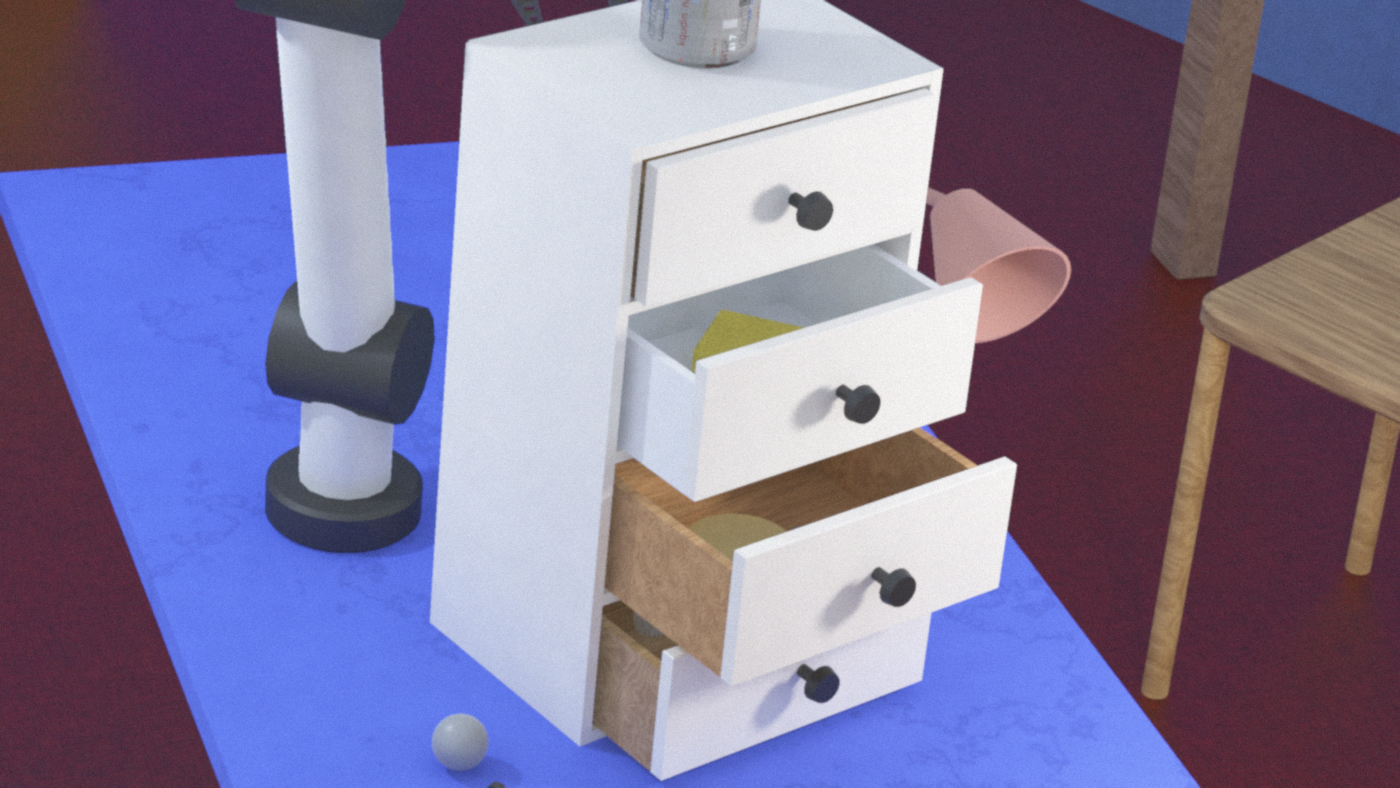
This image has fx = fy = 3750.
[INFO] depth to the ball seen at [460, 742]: 260 cm.
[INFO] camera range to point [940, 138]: 506 cm.
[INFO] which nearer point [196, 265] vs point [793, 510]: Point [793, 510].
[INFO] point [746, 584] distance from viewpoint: 249 cm.
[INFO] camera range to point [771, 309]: 275 cm.
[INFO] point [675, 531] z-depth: 253 cm.
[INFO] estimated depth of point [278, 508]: 286 cm.
